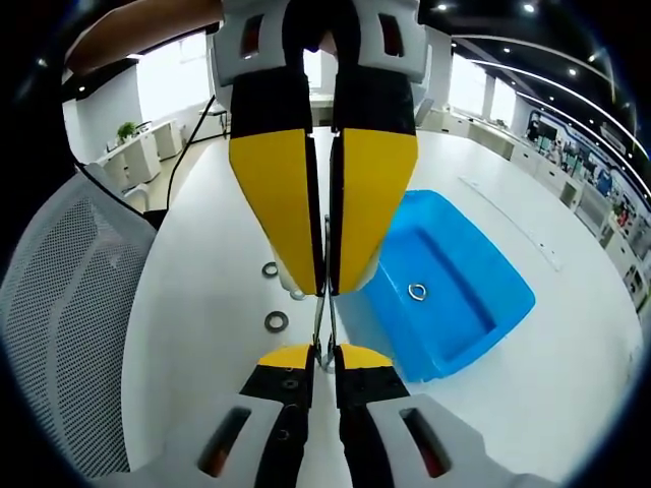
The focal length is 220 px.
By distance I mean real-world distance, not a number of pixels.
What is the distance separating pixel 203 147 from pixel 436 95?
4.51 meters

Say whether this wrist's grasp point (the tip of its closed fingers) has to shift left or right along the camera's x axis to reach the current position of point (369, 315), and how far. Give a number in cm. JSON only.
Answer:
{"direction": "right", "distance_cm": 3.1}

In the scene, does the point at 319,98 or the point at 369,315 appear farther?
the point at 319,98

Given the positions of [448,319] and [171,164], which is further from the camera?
[171,164]

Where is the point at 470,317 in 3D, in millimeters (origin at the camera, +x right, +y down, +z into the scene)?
(130, 63, 157)

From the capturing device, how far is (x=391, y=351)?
5.65 inches

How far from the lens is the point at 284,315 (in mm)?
165

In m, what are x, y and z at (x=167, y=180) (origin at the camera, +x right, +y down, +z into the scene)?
(-2.138, -0.913, 2.197)

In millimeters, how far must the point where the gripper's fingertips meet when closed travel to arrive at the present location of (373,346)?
39

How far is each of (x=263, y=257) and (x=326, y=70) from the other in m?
4.26

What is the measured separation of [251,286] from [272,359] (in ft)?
0.37

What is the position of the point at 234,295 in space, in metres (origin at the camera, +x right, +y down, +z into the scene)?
(-0.083, 0.042, 0.177)

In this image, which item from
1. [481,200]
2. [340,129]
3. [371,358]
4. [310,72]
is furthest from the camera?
[310,72]

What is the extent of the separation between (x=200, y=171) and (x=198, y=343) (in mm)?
402

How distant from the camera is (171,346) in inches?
5.23

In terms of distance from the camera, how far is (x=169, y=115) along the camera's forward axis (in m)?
2.71

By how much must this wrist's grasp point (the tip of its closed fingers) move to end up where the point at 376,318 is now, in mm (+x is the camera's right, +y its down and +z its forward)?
(36, -5, 38)

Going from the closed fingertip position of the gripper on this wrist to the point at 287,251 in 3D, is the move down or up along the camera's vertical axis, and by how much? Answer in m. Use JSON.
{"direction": "up", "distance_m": 0.061}

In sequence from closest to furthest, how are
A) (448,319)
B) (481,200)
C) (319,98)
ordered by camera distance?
1. (448,319)
2. (481,200)
3. (319,98)

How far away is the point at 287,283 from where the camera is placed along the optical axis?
2.56 inches

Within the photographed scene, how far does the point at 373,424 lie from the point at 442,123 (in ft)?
13.03

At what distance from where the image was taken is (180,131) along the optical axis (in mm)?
3040

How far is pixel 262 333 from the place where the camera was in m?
0.15

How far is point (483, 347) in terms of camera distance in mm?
91

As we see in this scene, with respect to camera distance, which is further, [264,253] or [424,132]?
[424,132]

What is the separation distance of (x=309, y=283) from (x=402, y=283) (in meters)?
0.15

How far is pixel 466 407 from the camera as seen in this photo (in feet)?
0.33
